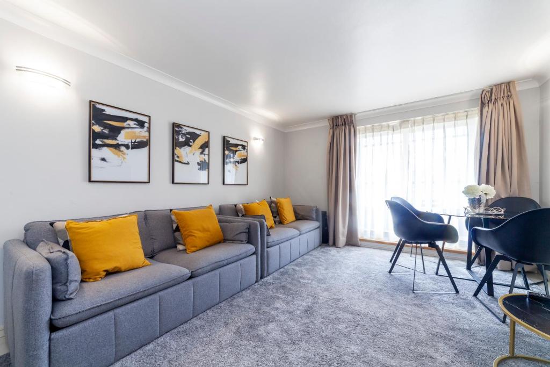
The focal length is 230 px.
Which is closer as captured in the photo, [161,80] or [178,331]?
[178,331]

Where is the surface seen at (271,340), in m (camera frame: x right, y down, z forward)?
(-0.03, 1.15, 1.69)

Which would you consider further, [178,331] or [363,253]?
[363,253]

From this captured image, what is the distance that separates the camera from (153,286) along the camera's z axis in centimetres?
167

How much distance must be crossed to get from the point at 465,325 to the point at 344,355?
3.76ft

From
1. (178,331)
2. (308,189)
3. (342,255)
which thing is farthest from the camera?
(308,189)

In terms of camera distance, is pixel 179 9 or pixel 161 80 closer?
pixel 179 9

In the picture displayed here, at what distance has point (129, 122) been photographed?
98.0 inches

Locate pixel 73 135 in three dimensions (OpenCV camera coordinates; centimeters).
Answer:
(-184, -44, 211)

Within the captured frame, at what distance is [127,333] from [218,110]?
3024mm

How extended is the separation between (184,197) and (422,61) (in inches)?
130

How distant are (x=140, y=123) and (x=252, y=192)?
225cm

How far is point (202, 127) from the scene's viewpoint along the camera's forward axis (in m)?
3.38

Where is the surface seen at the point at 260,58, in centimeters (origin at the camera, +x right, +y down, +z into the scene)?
(-16, -135, 250)

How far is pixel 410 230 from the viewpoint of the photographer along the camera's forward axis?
2650 millimetres

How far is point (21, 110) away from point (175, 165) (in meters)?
1.40

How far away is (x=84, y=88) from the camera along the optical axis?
7.14 feet

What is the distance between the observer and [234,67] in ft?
8.82

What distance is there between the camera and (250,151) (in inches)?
169

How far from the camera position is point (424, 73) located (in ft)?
9.39

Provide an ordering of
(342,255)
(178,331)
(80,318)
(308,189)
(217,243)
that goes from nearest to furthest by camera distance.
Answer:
(80,318) < (178,331) < (217,243) < (342,255) < (308,189)

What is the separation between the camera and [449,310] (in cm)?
211

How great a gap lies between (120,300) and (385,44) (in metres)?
3.06
